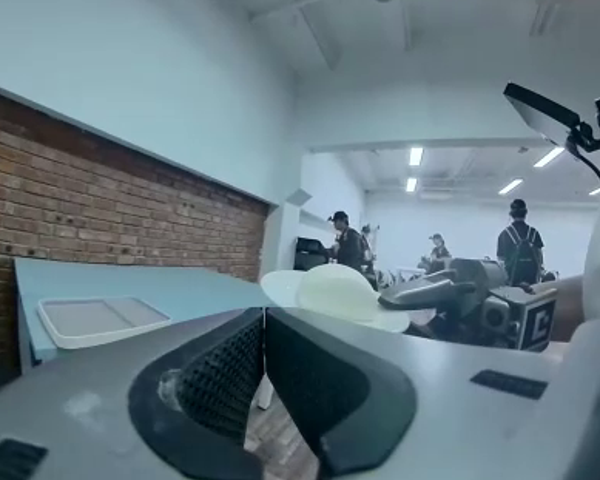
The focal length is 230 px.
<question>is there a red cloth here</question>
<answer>No</answer>
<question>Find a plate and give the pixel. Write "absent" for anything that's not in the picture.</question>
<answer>column 338, row 295</answer>
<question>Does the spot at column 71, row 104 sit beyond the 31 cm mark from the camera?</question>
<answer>Yes</answer>
